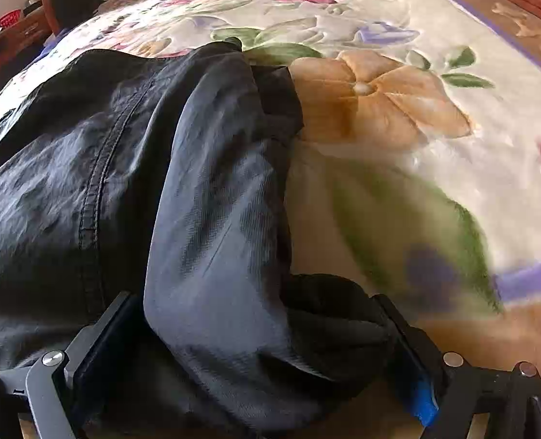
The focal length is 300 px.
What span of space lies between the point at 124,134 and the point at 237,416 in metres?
0.151

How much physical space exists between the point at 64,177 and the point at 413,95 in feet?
0.778

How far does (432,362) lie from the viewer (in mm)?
68

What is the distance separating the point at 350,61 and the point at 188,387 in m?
0.270

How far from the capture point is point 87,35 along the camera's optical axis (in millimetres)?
713

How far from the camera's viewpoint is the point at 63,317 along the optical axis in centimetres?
10.3

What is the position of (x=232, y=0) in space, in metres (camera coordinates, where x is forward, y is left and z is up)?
(0.503, 0.075, 0.457)

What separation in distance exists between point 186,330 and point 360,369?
0.050 meters

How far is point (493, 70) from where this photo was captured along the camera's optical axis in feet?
0.663

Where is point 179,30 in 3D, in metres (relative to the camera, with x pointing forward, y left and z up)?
(0.394, 0.142, 0.302)

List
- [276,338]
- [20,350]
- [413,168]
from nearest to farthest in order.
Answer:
[276,338], [20,350], [413,168]

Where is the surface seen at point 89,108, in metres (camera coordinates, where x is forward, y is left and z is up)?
(0.206, 0.151, 0.093)

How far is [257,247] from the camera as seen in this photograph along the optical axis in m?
0.082

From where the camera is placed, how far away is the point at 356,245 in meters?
0.137

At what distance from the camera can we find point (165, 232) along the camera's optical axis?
0.102 metres

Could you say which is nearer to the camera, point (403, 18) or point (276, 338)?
point (276, 338)

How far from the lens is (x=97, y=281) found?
0.110m

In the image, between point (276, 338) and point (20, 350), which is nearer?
point (276, 338)

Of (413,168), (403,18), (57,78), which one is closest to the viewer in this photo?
(413,168)

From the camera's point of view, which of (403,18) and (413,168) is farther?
(403,18)

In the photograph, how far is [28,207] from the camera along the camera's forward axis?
0.124 metres

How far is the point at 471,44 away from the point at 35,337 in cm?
44.3

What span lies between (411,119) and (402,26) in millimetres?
230
